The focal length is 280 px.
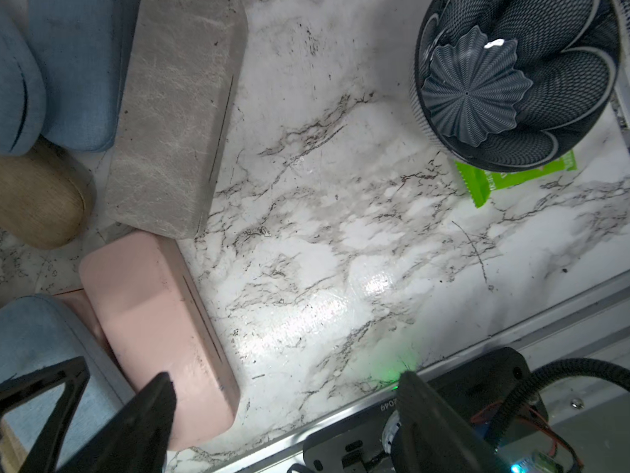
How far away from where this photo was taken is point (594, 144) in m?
0.242

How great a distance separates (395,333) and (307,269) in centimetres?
9.2

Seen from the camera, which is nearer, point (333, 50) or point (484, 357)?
point (333, 50)

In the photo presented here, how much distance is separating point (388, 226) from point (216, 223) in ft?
0.471

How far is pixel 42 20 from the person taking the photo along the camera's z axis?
168 millimetres

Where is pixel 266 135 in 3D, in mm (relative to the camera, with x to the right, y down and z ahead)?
(-40, -76, 223)

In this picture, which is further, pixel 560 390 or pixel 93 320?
pixel 560 390

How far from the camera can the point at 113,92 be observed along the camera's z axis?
0.186m

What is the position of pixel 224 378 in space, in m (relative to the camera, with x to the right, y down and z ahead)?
(-0.075, 0.108, 0.222)

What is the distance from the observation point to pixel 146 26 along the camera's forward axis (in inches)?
6.93

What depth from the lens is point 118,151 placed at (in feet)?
0.601

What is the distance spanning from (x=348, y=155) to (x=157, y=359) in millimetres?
211

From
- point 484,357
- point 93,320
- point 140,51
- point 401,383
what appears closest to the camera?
point 401,383

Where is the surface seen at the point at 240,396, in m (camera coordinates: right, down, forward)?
(-0.066, 0.131, 0.239)

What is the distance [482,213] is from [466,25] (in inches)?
5.03

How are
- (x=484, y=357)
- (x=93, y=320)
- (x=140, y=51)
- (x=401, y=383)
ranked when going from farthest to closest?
(x=484, y=357), (x=93, y=320), (x=140, y=51), (x=401, y=383)

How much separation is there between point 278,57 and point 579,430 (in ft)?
1.257

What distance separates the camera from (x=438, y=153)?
0.235m

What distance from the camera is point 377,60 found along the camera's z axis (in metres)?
0.223

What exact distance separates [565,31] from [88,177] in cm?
35.2

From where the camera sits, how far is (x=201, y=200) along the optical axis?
20.0cm

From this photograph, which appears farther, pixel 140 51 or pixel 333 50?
pixel 333 50

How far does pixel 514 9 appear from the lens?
0.192 m
